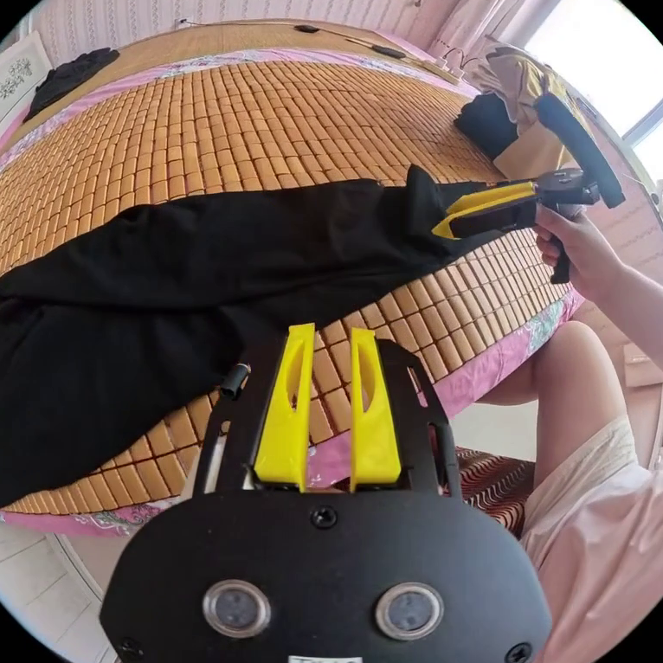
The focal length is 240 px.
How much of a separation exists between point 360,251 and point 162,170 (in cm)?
32.4

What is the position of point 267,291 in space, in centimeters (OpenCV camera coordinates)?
(-6.3, -4.0, 23.6)

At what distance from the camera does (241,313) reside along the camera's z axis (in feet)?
0.739

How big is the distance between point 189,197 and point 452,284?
1.193ft

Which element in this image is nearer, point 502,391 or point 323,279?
point 323,279

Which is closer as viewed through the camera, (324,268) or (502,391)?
(324,268)

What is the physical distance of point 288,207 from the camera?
0.887ft

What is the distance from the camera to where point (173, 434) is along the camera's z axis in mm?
191

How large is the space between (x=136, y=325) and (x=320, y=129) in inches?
17.36

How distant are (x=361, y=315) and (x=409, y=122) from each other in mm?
537

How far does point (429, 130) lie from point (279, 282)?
57.2cm

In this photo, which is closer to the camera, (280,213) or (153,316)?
(153,316)

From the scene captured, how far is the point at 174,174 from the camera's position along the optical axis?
10.50 inches

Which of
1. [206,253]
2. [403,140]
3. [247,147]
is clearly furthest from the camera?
[403,140]

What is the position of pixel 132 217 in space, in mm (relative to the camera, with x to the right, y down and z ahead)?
(-240, -135, 216)

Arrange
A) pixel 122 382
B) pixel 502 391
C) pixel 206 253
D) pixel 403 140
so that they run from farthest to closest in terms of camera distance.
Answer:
pixel 502 391
pixel 403 140
pixel 206 253
pixel 122 382

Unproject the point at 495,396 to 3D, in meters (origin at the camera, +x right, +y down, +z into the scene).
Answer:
(0.440, 0.178, 0.557)

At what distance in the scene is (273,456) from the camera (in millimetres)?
66

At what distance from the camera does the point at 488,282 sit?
1.097 feet

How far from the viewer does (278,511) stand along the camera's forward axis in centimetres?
4.7

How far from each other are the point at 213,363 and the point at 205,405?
0.138 ft

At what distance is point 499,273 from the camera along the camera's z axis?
13.66 inches

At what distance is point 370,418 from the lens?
77 mm
